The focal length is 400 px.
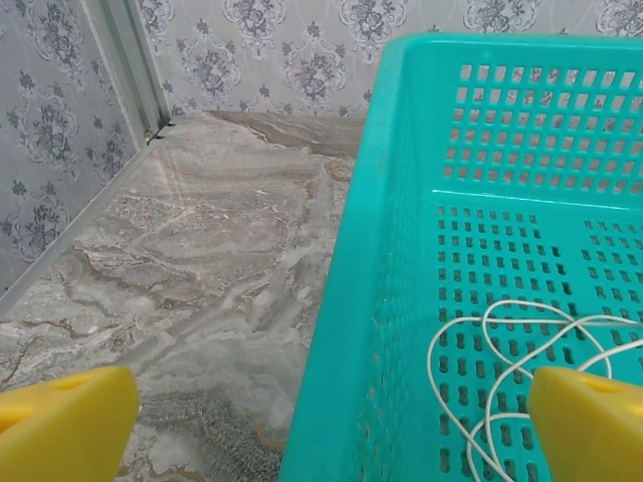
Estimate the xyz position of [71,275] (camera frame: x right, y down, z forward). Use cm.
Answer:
(-16.9, 2.3, 25.9)

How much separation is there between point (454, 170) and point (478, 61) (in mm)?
74

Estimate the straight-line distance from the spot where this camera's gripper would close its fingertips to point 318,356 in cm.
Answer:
0.8

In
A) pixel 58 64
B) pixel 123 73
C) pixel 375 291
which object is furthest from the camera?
pixel 123 73

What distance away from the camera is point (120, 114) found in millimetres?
434

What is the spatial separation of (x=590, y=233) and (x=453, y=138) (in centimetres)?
11.0

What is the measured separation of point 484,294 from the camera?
0.229 m

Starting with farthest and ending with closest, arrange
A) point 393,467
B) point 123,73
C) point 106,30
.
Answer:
point 123,73, point 106,30, point 393,467

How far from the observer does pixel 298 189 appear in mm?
326

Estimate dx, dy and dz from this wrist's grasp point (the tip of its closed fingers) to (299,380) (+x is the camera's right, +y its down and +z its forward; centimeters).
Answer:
(-1.5, 3.7, 11.1)

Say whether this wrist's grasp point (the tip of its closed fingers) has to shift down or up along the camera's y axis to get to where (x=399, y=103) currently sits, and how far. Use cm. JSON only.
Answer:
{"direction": "up", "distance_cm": 10.1}

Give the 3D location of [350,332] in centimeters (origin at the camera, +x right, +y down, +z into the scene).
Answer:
(0.6, 2.3, 10.0)

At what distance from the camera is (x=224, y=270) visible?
0.853 feet

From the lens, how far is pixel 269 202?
0.313 m

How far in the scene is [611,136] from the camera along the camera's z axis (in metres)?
0.246

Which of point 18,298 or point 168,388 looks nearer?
point 168,388

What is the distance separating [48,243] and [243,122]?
0.710 feet

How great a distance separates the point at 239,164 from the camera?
355 mm

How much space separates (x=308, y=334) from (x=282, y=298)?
31 mm

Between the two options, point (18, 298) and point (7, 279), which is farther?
point (7, 279)

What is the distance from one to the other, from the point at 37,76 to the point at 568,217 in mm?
430

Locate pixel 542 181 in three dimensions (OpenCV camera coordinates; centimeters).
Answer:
(15.1, -4.2, 27.4)

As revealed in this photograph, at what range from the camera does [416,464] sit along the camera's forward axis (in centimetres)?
16.9

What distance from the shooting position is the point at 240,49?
411mm

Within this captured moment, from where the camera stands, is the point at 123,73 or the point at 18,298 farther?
the point at 123,73

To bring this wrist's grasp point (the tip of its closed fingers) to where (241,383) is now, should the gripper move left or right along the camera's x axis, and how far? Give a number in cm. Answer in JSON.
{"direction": "left", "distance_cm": 4.5}

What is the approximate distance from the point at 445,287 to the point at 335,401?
0.162 meters
